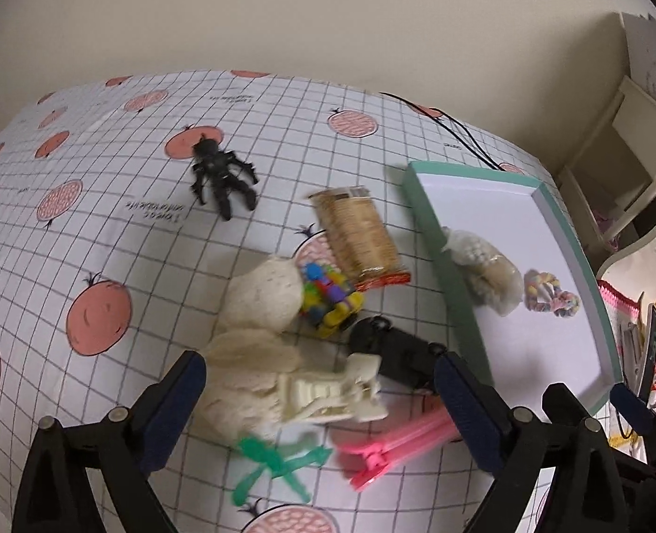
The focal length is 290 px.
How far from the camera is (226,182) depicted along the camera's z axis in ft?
0.751

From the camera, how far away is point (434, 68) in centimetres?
37.1

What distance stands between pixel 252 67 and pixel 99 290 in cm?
43.9

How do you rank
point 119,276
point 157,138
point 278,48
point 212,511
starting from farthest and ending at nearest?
point 278,48, point 157,138, point 119,276, point 212,511

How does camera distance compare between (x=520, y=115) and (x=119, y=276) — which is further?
(x=520, y=115)

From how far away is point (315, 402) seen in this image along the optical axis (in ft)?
0.415

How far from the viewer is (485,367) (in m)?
0.171

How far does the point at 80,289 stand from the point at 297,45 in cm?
46.1

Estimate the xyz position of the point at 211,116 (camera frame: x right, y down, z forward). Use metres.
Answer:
(-0.146, -0.192, 0.310)

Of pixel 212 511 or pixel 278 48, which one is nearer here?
pixel 212 511

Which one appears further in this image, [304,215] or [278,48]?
[278,48]

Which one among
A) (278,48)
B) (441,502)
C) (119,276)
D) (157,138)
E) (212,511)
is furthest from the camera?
(278,48)

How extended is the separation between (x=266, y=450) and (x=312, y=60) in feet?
1.704

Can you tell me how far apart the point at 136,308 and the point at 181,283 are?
0.135ft

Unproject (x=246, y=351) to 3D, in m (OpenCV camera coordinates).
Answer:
(-0.040, 0.043, 0.136)

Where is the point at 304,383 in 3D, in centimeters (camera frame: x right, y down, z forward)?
(-1.1, 5.9, 13.6)

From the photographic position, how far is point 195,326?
0.183 metres

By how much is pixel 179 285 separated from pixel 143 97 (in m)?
0.365

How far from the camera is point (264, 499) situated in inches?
5.25

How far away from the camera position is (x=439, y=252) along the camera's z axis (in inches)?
9.02

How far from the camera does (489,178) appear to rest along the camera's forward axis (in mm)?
297

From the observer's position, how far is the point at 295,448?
15.4 cm

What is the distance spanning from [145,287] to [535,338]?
0.346 metres
